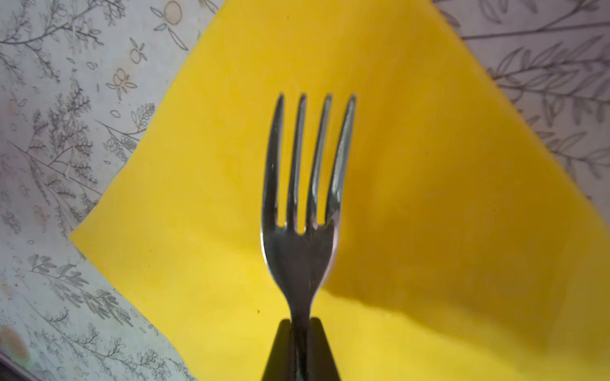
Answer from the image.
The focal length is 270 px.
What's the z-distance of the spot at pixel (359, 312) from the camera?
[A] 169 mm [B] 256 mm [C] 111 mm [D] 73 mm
C
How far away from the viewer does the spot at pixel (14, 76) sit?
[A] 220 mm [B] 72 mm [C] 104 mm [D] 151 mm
D
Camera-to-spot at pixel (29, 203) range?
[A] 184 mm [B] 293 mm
A
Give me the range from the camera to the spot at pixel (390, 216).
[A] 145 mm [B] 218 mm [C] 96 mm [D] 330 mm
C
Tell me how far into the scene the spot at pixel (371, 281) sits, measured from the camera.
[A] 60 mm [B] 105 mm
B
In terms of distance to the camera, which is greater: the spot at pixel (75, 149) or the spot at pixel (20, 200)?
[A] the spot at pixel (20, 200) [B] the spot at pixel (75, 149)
A
